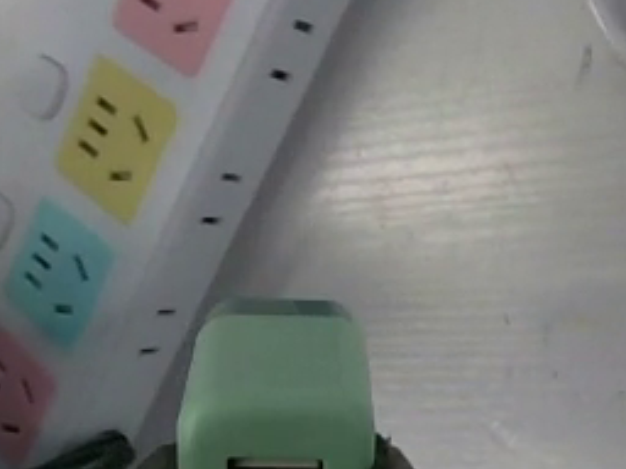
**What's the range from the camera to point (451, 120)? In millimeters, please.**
Looks like 251 mm.

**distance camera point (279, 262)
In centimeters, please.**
The camera is 27.4 cm from point (279, 262).

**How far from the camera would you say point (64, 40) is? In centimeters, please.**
The depth is 26.8 cm.

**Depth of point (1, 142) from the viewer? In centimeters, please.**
It's about 27.9 cm away.

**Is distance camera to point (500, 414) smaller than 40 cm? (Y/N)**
Y

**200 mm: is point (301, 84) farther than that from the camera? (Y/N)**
Y

